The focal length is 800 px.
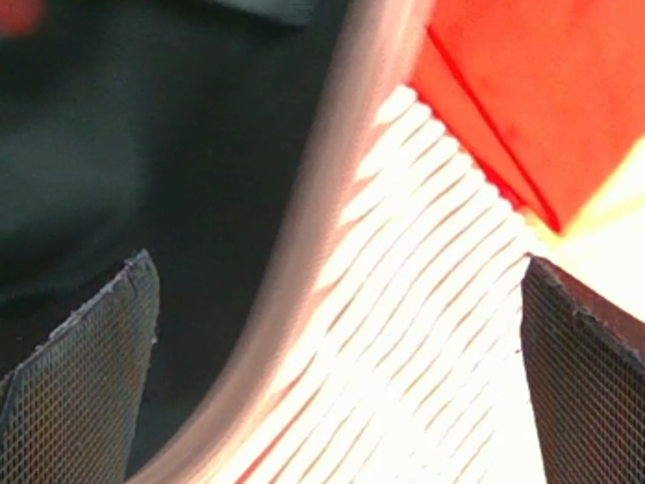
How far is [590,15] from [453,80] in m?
0.077

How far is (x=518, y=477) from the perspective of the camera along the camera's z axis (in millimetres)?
392

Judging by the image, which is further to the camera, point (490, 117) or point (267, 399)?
point (490, 117)

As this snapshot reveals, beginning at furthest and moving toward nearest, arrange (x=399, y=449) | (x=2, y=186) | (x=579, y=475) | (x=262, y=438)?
(x=399, y=449), (x=262, y=438), (x=2, y=186), (x=579, y=475)

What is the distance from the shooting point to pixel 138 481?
0.197 meters

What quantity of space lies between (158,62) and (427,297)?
6.45 inches

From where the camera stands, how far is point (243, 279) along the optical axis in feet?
0.704

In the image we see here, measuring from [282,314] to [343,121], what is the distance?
0.050 meters

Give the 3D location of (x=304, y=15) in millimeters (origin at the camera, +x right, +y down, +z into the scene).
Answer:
(-5, -66, 229)

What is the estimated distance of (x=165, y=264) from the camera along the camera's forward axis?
0.241 metres

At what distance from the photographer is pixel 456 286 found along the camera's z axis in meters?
0.360

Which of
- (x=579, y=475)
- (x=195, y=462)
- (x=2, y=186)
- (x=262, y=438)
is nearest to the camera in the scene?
(x=579, y=475)

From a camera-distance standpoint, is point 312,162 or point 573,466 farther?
point 312,162

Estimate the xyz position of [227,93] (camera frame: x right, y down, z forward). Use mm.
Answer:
(-29, -46, 244)

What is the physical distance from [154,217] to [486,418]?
20.2 centimetres

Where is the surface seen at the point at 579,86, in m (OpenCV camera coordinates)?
(0.118, -0.072, 0.360)

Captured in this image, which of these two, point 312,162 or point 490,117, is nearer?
point 312,162

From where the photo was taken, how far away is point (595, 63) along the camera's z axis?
1.182 feet

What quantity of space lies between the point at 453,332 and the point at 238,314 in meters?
0.174

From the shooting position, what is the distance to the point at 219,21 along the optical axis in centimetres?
24.4

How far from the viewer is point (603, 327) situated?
0.350ft

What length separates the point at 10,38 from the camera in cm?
24.5
